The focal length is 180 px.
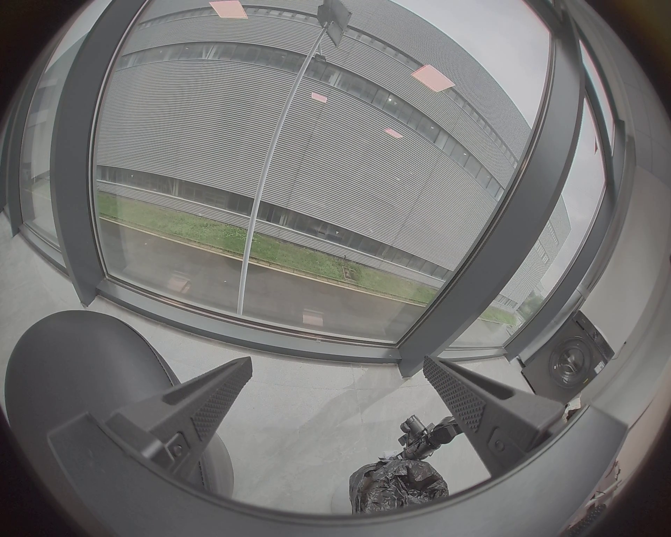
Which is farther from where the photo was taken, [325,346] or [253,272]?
[325,346]

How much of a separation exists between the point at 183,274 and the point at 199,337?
23.5 cm

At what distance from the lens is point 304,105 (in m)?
0.32

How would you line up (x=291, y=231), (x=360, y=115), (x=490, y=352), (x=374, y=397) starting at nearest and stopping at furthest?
1. (x=360, y=115)
2. (x=291, y=231)
3. (x=374, y=397)
4. (x=490, y=352)

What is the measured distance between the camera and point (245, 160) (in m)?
0.36

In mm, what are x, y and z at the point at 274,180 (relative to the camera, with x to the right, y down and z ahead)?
(-149, -215, 404)

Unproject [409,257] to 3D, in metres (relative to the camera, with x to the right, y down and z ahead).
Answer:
(0.244, -0.036, 0.572)

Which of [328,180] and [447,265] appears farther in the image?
[447,265]

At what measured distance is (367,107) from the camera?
0.33 meters

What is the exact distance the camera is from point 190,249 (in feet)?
1.51

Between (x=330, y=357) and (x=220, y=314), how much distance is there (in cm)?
47.0

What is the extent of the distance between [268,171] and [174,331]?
2.085ft

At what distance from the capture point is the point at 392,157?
1.308 ft

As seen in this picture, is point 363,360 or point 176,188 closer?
point 176,188

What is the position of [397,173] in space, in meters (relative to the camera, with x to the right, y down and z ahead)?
(0.161, -0.244, 0.422)

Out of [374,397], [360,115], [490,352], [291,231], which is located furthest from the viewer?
[490,352]

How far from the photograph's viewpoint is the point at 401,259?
573mm

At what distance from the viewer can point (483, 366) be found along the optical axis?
3.384 feet

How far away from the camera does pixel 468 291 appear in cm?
56.0

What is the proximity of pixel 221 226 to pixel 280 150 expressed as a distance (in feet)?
0.84

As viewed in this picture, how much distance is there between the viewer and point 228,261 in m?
0.51

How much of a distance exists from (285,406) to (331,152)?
0.75 meters

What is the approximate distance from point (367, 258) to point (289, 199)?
288mm
